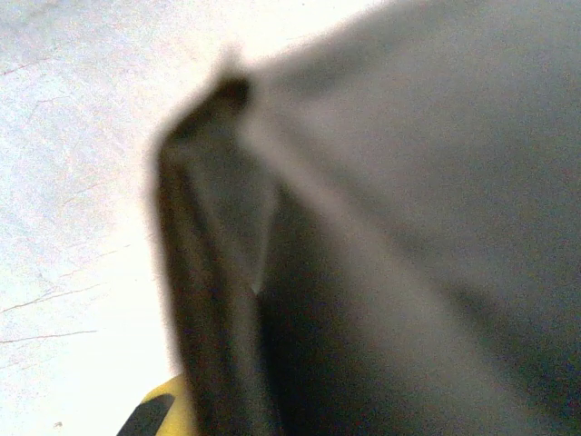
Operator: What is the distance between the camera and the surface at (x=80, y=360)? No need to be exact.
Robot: Approximately 19 cm.
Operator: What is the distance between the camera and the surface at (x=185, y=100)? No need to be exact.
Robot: Approximately 18 cm.
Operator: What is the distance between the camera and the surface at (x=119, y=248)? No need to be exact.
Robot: Approximately 18 cm.
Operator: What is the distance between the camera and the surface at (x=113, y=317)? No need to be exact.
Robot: Approximately 19 cm.
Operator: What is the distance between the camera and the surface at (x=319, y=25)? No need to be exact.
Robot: Approximately 21 cm.
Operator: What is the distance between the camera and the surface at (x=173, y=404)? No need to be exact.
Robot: Approximately 6 cm.
